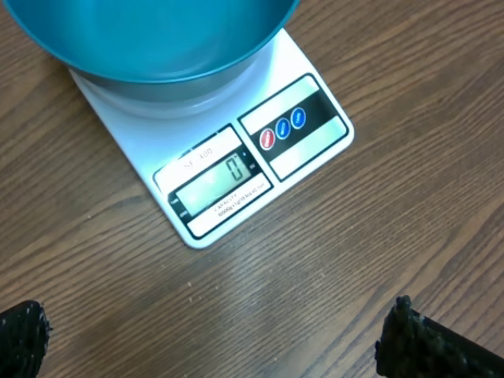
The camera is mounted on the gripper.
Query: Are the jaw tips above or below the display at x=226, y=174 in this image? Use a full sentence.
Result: The jaw tips appear below the display at x=226, y=174 in the image.
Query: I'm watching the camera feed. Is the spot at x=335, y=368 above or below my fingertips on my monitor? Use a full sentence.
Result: In the 2D image, the spot at x=335, y=368 is below the fingertips.
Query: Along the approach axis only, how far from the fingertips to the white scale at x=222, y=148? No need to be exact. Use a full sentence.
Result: To be level with the white scale, the gripper must still advance 17 cm.
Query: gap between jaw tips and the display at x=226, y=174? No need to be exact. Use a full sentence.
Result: From the end effector fingertips to the display at x=226, y=174 it is 16 cm.
